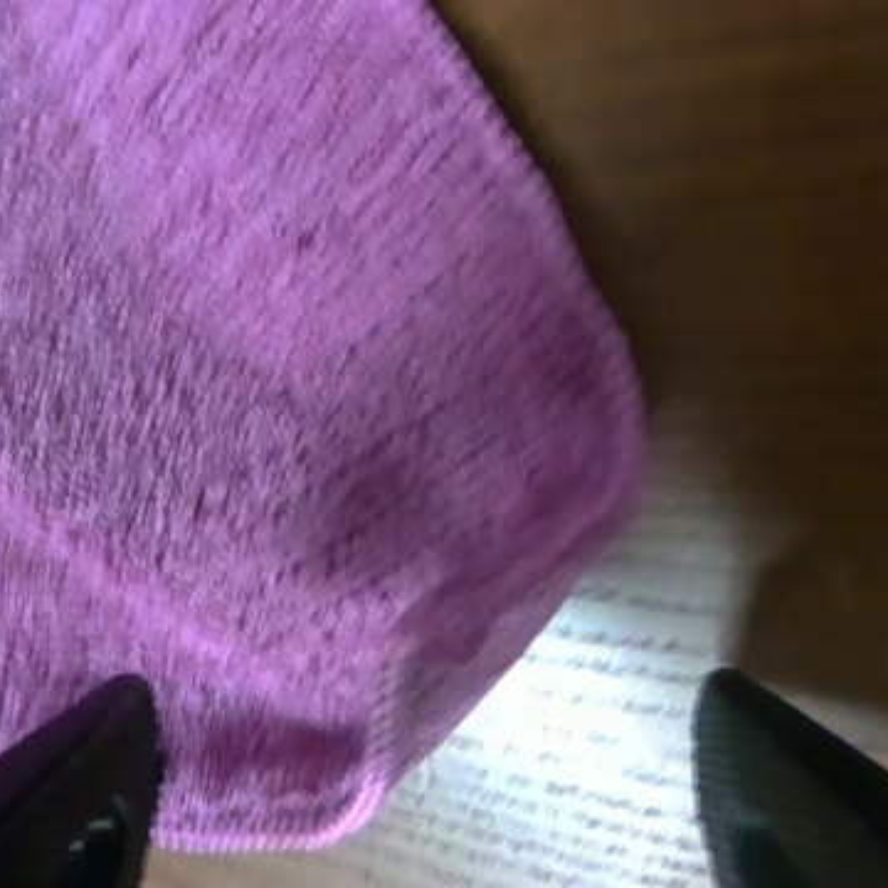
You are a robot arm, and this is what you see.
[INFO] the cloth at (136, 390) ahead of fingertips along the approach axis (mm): 41
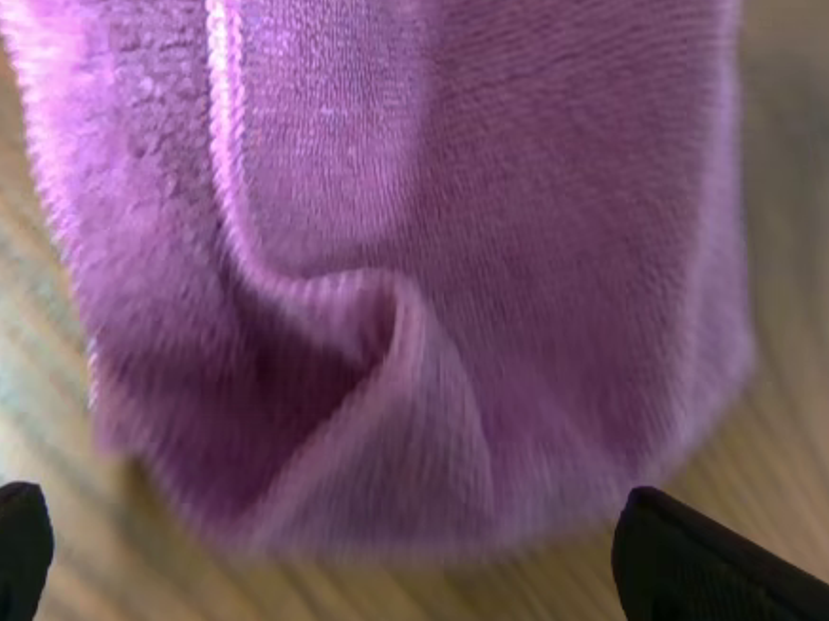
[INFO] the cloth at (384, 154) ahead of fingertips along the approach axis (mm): 70
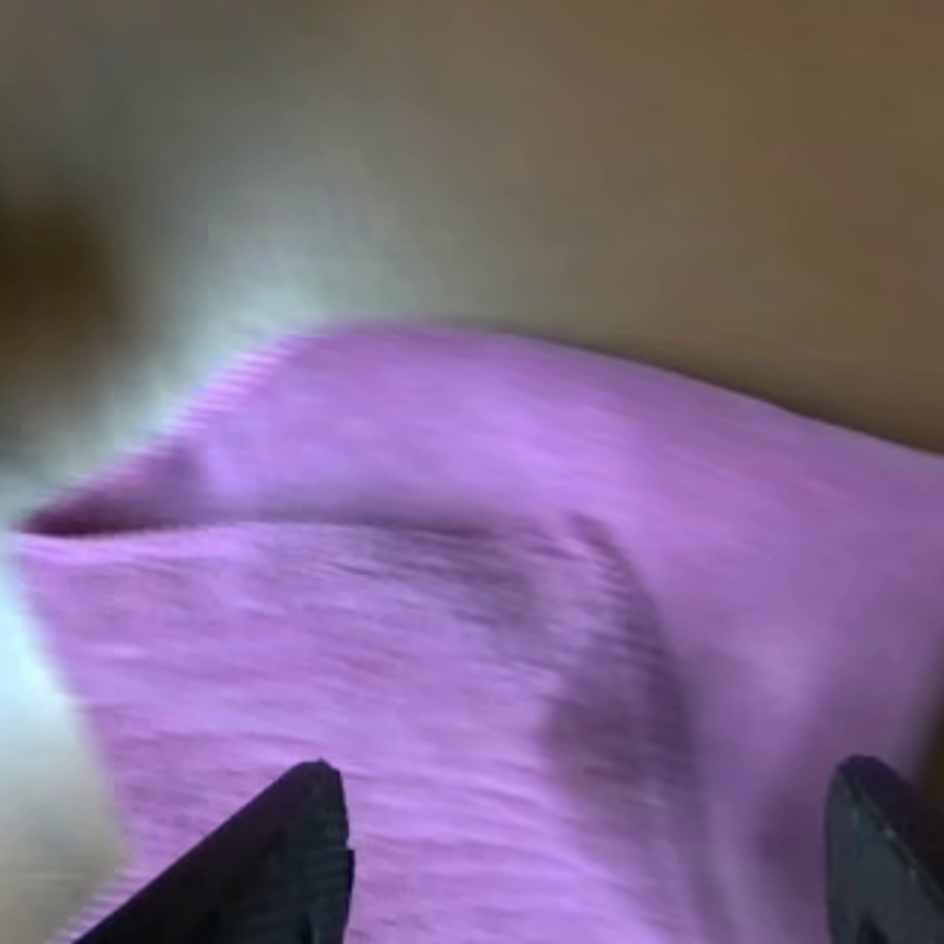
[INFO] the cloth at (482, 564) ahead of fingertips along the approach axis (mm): 79
